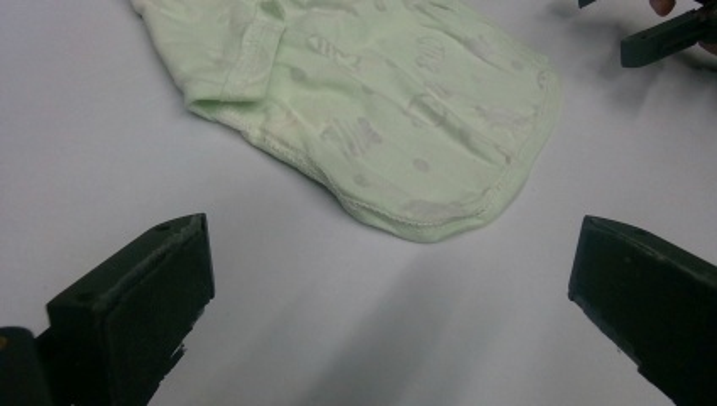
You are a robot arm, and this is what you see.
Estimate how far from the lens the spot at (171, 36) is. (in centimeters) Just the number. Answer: 18.8
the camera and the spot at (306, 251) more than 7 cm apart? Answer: Yep.
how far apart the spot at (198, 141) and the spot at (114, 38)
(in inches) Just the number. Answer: 3.3
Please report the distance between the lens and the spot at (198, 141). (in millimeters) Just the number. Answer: 164
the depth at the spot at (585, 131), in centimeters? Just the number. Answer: 23.1
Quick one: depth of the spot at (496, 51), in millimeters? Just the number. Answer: 255
